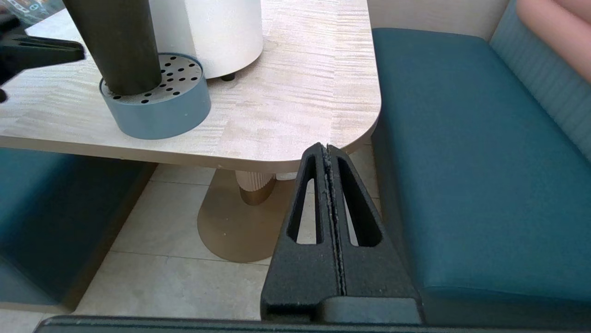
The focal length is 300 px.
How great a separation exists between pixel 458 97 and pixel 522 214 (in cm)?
45.4

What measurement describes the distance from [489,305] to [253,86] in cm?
61.0

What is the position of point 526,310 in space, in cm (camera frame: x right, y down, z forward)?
(45.5, 28.4, 58.3)

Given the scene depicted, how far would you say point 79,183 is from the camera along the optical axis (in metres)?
0.83

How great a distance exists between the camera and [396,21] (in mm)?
1356

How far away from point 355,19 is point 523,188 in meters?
0.56

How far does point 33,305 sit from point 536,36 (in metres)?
1.83

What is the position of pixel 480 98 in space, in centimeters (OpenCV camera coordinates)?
(59.5, -22.1, 95.3)

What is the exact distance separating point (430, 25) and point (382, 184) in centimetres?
87.8

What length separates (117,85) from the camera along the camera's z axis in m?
0.33

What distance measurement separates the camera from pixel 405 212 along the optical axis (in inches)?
27.65

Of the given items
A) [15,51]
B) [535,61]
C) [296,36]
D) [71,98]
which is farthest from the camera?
[535,61]

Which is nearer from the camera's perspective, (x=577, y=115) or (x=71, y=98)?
(x=71, y=98)

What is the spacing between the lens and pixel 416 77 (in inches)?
41.37

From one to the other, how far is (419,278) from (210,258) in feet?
2.27

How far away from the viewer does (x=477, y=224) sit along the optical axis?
632 millimetres

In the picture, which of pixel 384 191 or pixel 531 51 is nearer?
pixel 384 191

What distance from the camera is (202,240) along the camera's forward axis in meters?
1.06

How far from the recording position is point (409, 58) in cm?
114.3

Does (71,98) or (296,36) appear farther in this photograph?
(296,36)

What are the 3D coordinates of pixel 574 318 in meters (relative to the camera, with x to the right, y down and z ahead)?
(0.552, 0.301, 0.585)

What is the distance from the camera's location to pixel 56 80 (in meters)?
0.47

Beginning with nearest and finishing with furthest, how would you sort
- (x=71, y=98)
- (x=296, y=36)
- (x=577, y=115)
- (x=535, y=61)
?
(x=71, y=98)
(x=296, y=36)
(x=577, y=115)
(x=535, y=61)
